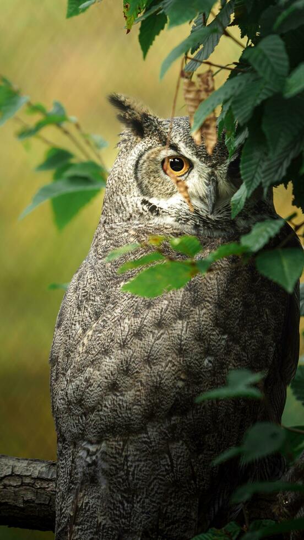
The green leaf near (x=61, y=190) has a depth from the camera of 28.7 inches.
